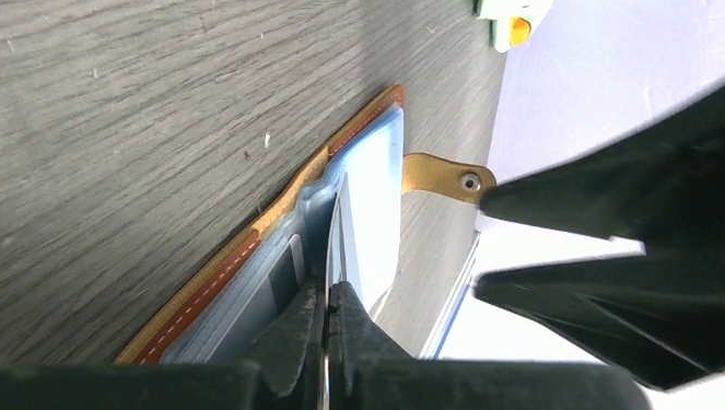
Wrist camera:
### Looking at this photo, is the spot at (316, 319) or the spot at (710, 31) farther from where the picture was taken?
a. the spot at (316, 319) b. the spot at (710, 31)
b

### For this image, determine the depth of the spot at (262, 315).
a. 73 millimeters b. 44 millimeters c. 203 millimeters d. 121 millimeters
d

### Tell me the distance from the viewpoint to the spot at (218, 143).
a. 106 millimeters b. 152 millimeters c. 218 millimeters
a

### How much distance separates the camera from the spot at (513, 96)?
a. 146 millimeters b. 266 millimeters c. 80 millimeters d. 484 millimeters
d

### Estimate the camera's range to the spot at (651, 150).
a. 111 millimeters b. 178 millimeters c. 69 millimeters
b

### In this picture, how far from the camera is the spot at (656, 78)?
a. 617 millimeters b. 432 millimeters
b

